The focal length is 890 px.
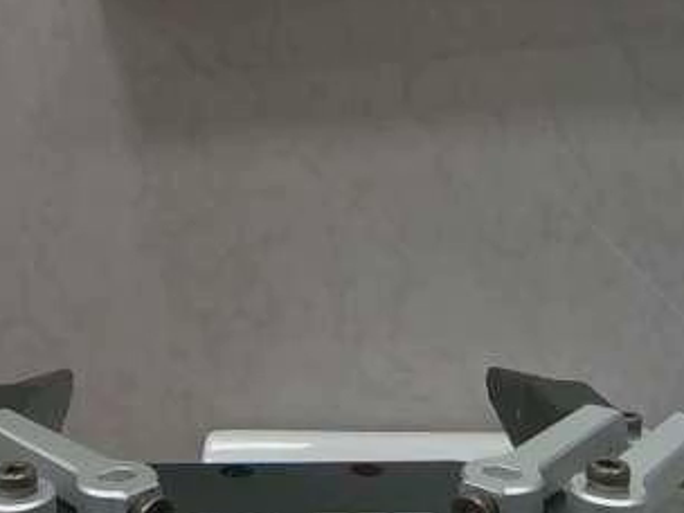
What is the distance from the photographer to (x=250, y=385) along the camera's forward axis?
71.9 cm

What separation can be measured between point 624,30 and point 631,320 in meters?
0.212

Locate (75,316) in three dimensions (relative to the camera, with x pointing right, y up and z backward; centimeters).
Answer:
(-22.2, -5.0, -72.0)

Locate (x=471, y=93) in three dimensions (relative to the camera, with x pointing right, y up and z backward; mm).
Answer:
(94, 121, -655)

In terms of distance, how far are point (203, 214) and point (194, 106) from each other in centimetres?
8.5

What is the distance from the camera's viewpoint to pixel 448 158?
26.24 inches

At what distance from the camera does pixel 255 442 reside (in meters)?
0.708

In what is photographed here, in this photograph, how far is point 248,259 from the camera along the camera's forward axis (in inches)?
27.40

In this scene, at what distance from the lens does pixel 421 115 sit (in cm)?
66.1

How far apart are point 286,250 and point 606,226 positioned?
237 millimetres

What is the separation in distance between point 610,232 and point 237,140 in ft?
0.934

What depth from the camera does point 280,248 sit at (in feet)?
2.269

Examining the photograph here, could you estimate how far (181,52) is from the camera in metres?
0.664

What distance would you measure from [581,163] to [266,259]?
245mm

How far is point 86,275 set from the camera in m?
0.711

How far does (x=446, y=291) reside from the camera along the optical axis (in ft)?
2.262

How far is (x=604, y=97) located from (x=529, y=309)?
0.541 feet

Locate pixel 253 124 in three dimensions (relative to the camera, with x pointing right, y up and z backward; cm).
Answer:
(-6.9, 10.2, -67.2)
